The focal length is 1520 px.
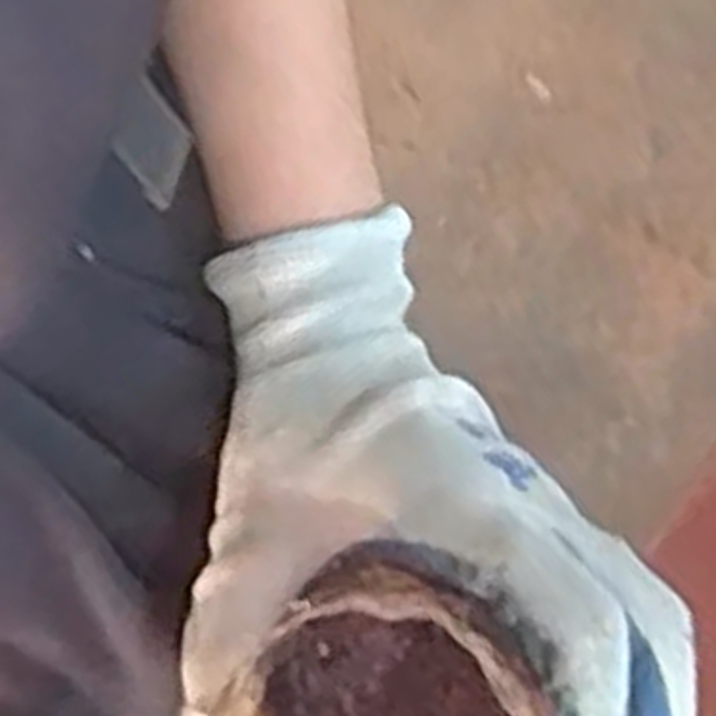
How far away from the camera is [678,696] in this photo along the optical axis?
1.144ft

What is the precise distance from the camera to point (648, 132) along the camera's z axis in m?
1.399

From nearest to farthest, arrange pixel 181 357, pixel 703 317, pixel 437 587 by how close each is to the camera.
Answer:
pixel 437 587
pixel 181 357
pixel 703 317

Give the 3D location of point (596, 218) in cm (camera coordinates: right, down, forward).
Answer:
(21.2, -12.4, 136.4)

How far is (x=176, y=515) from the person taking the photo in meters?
0.385

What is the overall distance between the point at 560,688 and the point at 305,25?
0.172 metres

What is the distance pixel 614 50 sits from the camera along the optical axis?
1430 mm

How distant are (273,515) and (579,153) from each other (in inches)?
42.43

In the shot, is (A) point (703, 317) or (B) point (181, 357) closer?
(B) point (181, 357)

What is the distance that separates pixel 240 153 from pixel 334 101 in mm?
28

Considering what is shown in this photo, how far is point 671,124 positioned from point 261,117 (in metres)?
1.089

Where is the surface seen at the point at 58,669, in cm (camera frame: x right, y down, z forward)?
(-7.8, 8.1, 38.7)

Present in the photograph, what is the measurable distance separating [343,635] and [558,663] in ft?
0.251

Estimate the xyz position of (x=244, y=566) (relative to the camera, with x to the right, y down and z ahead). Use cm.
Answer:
(-2.7, 5.0, 35.7)

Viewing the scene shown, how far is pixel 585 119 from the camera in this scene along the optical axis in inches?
55.20

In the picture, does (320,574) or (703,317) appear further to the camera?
(703,317)

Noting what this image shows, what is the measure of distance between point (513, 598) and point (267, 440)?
0.236ft

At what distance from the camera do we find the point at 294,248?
367mm

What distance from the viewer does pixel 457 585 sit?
13.34 inches

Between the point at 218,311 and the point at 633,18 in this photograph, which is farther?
the point at 633,18

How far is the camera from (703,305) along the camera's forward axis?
134.1 centimetres

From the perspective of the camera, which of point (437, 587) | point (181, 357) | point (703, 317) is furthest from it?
point (703, 317)

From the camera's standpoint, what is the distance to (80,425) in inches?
14.24
